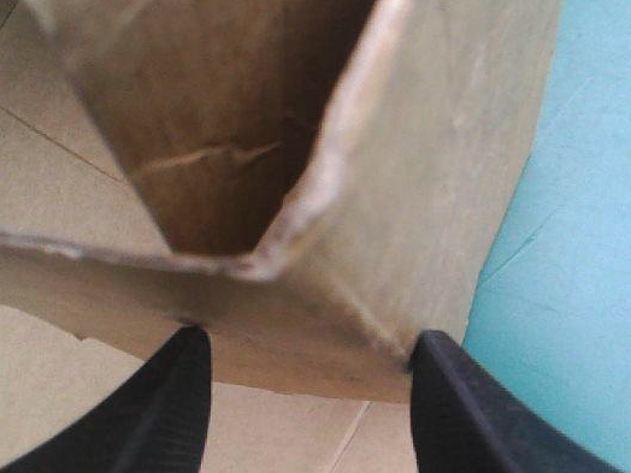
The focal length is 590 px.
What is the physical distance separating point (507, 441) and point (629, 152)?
179 mm

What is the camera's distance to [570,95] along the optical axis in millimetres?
233

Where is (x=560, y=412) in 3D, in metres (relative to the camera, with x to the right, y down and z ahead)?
(0.086, 0.061, 0.214)

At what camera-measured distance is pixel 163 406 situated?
8.8 centimetres

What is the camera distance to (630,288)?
0.708ft

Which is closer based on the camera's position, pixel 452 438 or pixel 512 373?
pixel 452 438

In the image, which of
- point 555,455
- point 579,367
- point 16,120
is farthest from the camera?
point 16,120

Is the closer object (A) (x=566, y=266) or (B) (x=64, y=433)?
(B) (x=64, y=433)

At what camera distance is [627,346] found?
21.3 centimetres

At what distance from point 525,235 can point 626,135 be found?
0.052 m

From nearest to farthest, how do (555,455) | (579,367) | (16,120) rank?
(555,455) → (579,367) → (16,120)

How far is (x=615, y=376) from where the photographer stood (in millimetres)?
212

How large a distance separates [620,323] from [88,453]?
195 mm

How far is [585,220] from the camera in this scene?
22.3 centimetres

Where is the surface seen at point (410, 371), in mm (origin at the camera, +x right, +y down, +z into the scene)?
(20, 29, 130)

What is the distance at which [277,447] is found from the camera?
9.39 inches

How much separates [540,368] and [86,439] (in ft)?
0.590

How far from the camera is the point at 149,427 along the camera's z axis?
8.2cm

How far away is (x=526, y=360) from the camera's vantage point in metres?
0.221

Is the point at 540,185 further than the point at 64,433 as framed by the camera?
Yes

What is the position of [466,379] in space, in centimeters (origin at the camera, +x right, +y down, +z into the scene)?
(2.4, 2.3, 9.8)

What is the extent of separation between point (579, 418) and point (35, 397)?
0.225 meters

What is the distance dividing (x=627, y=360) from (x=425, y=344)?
13.6cm
